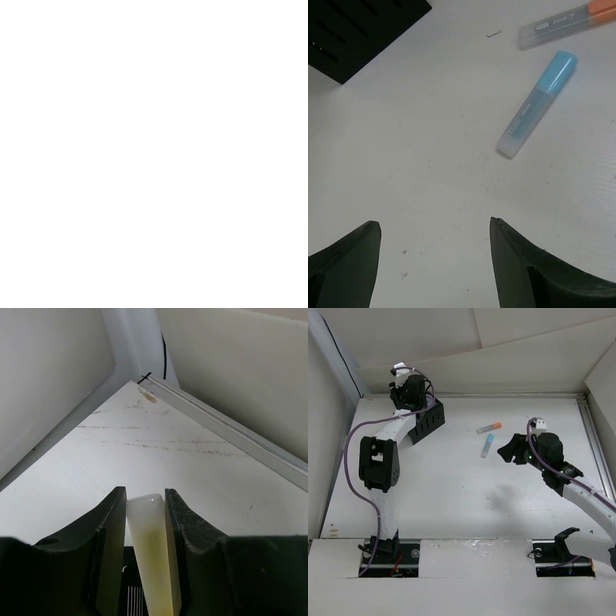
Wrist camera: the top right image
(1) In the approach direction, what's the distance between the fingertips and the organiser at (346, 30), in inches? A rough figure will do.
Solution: About 14 in.
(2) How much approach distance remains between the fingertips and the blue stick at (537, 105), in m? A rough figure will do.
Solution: Close to 0.18 m.
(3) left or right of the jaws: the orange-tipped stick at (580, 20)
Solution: Confirmed: right.
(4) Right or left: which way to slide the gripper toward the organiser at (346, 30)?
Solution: Left, judging by the image.
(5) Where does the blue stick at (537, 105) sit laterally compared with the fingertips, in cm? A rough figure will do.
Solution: Just about 10 cm right.
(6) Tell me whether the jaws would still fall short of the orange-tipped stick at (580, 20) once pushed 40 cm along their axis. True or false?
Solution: false
